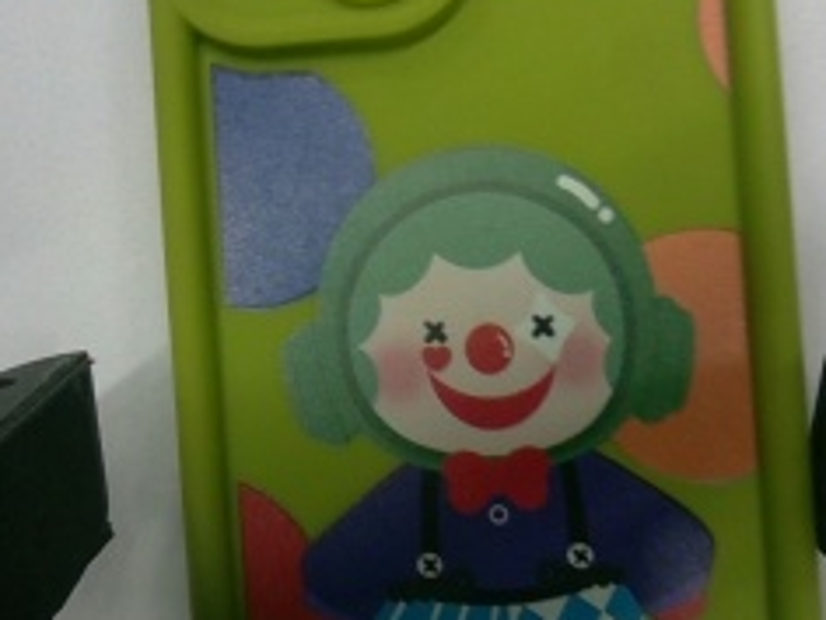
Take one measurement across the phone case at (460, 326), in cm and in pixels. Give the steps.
Physical size ≈ 8.0 cm
Edges: (172, 347), (797, 302)
Size in pixels = √((797 - 172)² + (347 - 302)²) = 627 px
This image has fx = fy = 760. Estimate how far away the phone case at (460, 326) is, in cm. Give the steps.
Distance from the camera = focal length × physical size / size in pixels = 760 × 8.0 / 627 = 9.7 cm
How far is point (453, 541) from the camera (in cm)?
10.1
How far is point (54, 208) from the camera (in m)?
0.108
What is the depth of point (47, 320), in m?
0.108
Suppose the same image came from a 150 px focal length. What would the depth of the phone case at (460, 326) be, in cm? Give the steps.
Distance from the camera = focal length × physical size / size in pixels = 150 × 8.0 / 627 = 1.9 cm
